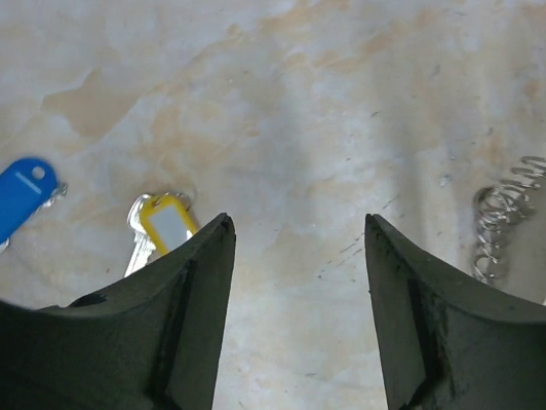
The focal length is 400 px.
how much further forward from the gripper tips to the yellow tag near column 165, row 219
Measure in centimetres. 3.0
how far to the blue tag near column 22, row 188 from the fingertips
Measure in centimetres. 13.4
Need to know: does aligning with the yellow tag near column 165, row 219 require a leftward move of the jaws? Write 1 for yes and 0 for no. 1
